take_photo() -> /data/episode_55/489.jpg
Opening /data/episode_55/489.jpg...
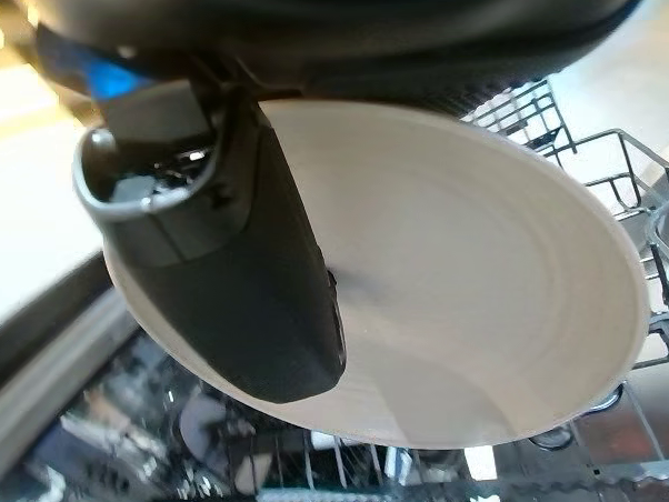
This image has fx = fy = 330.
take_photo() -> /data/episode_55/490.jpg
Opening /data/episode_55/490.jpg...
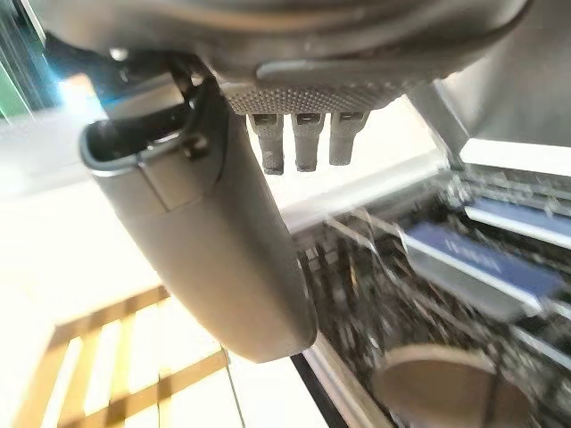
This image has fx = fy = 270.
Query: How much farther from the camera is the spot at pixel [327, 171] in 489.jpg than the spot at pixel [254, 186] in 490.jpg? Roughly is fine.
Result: 34 mm
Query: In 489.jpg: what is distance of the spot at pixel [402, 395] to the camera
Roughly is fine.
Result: 178 mm
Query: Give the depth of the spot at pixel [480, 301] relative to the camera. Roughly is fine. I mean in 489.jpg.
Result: 134 mm
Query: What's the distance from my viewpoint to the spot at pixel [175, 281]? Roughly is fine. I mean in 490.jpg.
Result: 65 mm
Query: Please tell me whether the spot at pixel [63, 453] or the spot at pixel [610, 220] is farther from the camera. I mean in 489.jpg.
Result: The spot at pixel [63, 453]
